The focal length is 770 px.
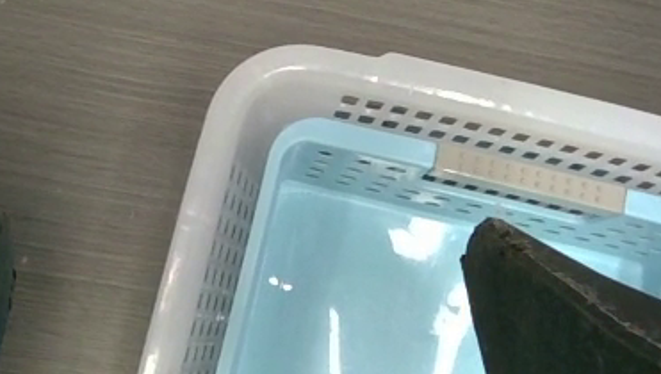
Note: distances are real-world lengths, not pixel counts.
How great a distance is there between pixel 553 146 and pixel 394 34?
0.189 meters

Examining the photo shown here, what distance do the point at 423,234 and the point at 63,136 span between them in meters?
0.207

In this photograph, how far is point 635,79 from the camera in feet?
1.693

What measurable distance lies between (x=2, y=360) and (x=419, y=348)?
0.712 ft

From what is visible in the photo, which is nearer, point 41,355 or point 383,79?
point 383,79

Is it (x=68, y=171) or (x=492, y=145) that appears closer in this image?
(x=492, y=145)

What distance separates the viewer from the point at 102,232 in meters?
0.421

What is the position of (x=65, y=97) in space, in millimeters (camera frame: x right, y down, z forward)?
(-153, -52, 430)

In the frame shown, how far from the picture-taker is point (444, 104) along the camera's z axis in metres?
0.308

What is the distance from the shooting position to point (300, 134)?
307mm

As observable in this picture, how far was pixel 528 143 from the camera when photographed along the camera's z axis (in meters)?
0.319

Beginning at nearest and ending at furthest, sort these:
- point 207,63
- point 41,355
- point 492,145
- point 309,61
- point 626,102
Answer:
point 309,61 < point 492,145 < point 41,355 < point 207,63 < point 626,102

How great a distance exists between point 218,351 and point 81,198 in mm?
154

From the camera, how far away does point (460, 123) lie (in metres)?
0.314

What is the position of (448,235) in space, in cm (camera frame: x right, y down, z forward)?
(5.9, 2.4, 40.3)

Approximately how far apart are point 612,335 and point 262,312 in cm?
29.4

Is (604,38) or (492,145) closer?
(492,145)

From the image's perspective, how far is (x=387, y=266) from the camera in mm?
395

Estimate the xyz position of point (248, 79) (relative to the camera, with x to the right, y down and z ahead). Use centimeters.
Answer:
(-3.2, -4.2, 29.5)

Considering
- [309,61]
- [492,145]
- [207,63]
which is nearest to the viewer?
[309,61]

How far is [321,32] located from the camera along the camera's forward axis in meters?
0.473

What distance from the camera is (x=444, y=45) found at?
490 mm

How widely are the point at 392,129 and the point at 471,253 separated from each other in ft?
0.556
